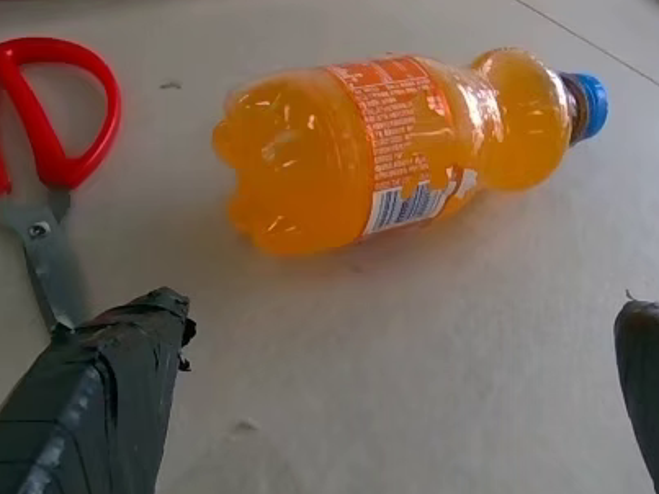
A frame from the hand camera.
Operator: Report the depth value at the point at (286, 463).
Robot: Maybe 17.7 cm.
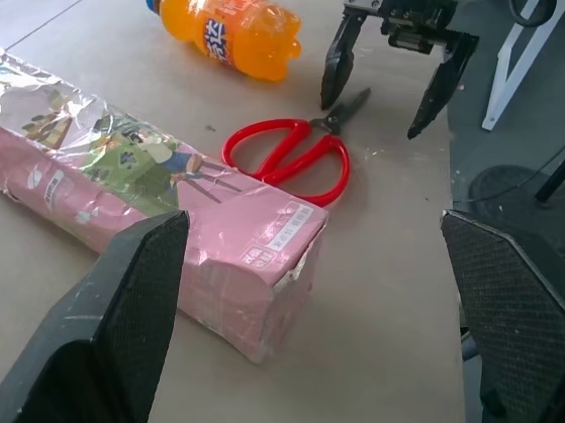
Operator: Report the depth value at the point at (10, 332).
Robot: Maybe 18.2 cm.
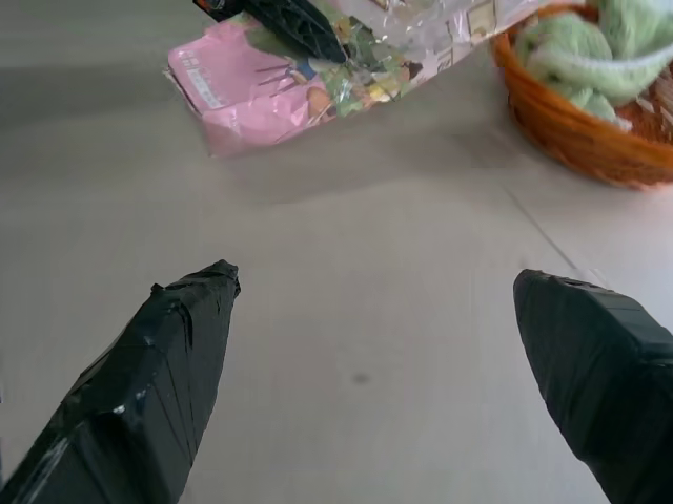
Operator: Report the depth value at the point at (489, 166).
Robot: Maybe 37.5 cm.
